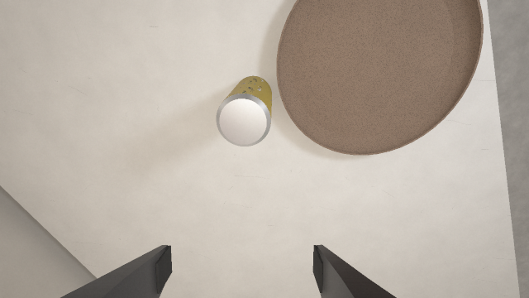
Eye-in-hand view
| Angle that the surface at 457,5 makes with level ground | 30° |
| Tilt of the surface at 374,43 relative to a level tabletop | 0° |
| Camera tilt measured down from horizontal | 66° |
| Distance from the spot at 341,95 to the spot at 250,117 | 174 mm |
